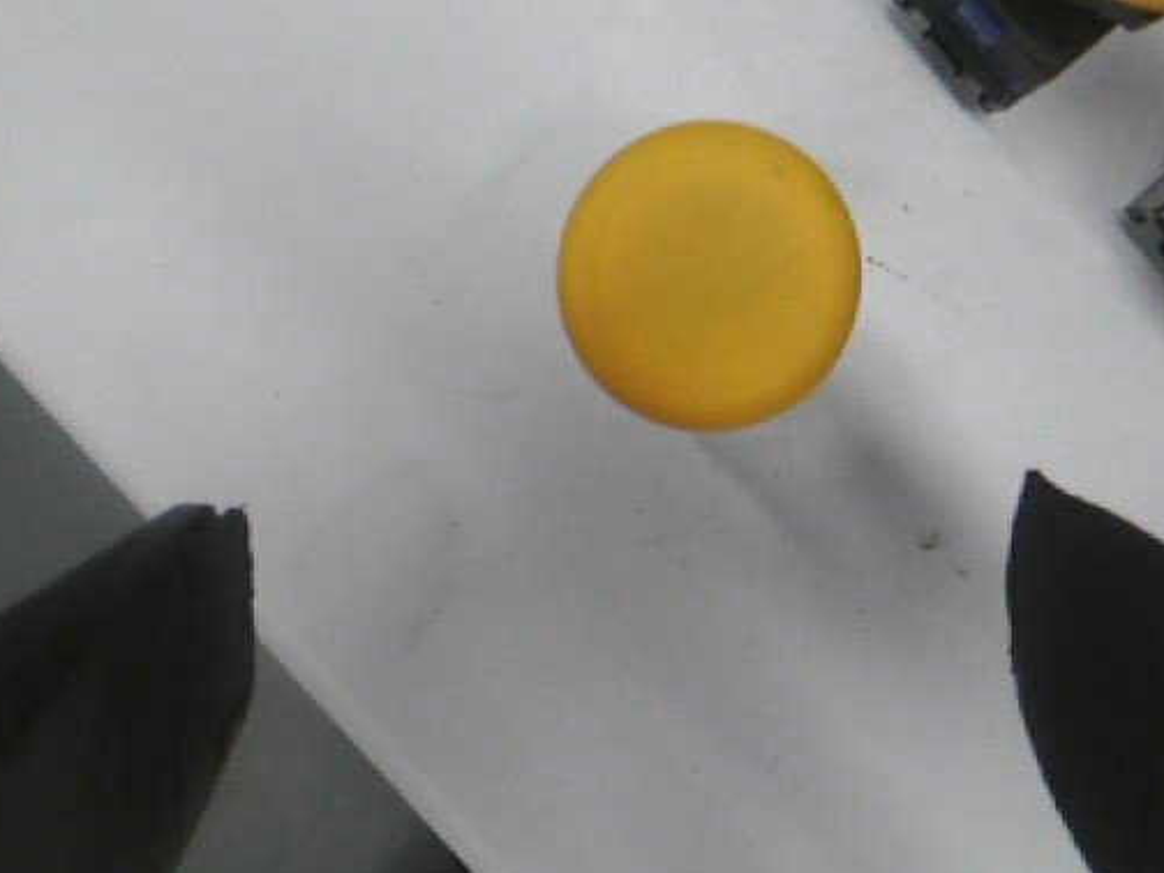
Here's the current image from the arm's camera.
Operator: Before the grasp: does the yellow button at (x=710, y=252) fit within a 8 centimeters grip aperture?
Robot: Yes.
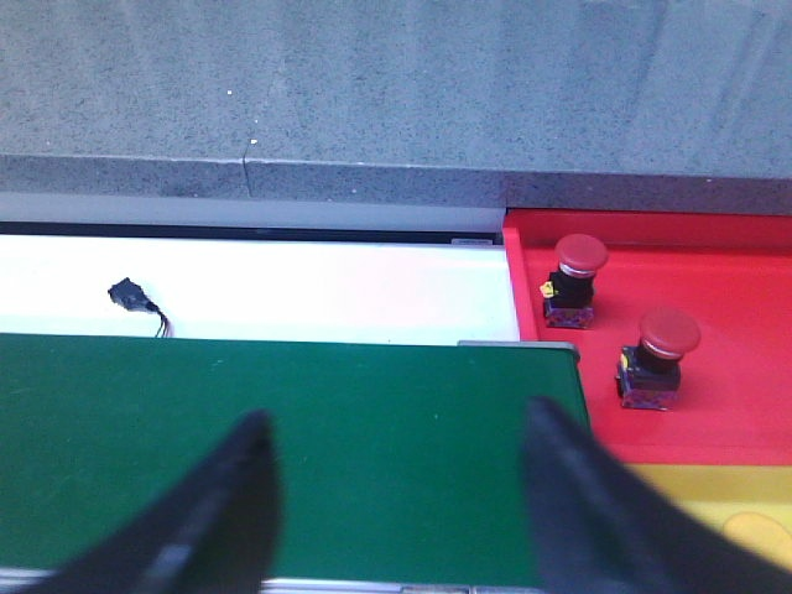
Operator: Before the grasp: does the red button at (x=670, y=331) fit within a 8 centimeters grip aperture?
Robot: Yes.
